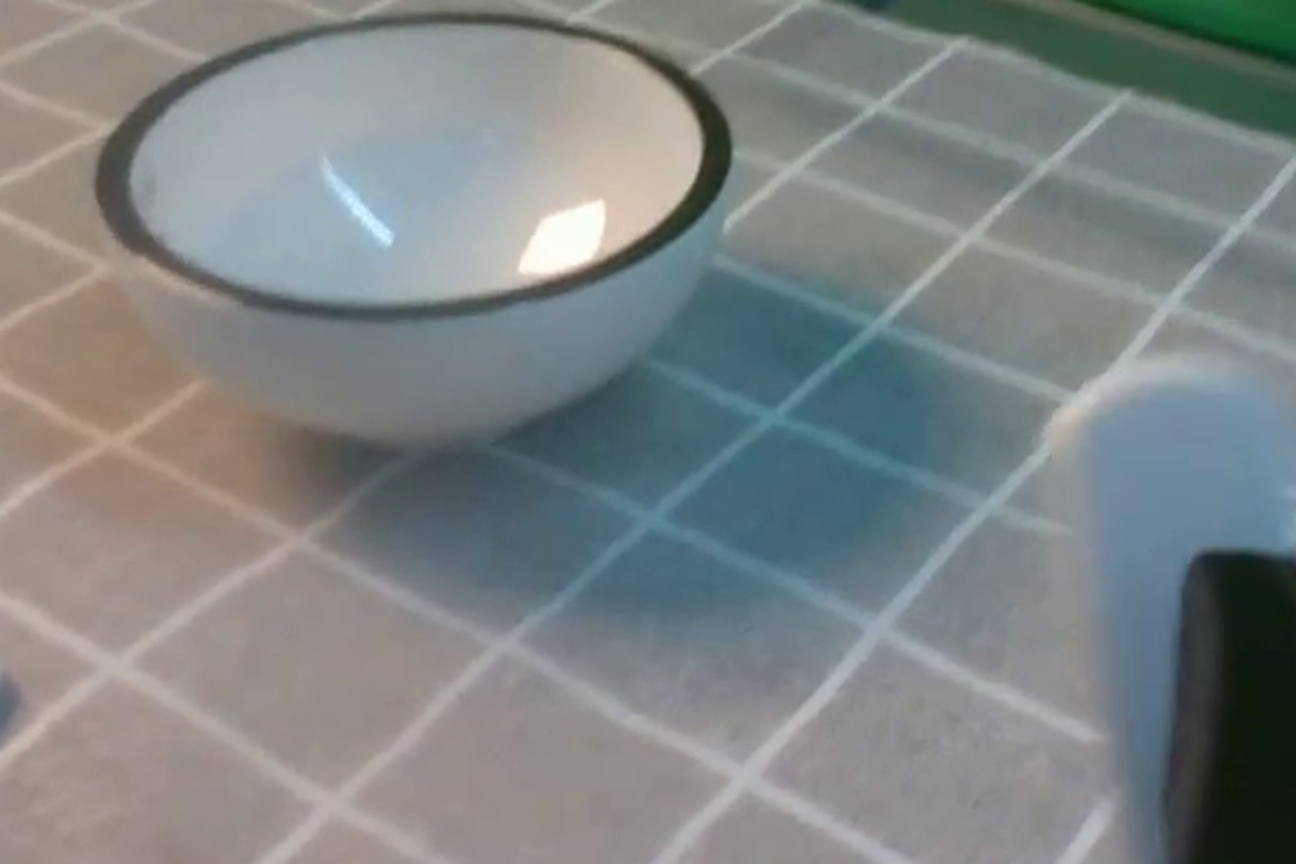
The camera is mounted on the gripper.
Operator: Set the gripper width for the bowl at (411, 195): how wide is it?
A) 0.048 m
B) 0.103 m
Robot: B
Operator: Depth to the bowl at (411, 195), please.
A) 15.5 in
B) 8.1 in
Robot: A
